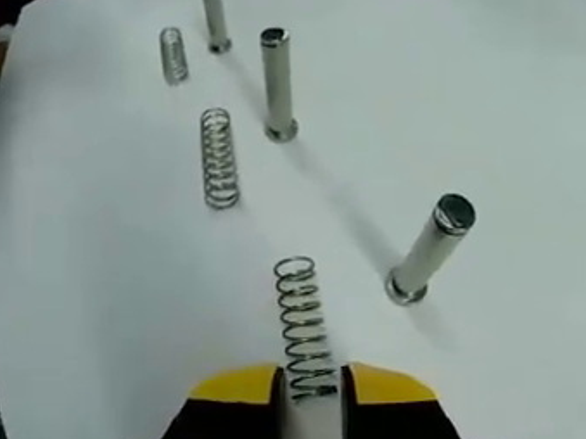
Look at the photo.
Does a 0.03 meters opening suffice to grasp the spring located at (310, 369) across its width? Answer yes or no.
yes
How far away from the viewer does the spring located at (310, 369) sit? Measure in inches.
4.8
